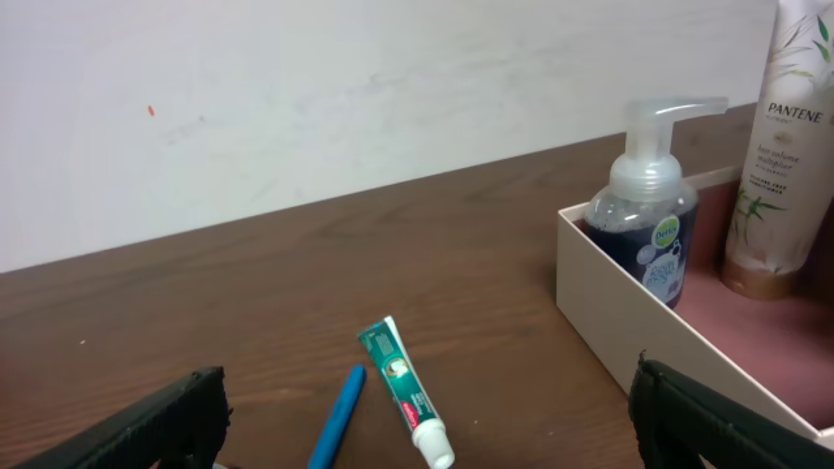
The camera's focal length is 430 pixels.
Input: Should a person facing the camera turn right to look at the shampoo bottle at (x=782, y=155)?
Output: no
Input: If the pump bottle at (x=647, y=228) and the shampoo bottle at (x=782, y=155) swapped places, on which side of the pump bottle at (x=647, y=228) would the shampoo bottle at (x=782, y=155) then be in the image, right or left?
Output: left
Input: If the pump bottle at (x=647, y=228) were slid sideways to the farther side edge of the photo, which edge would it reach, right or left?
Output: left
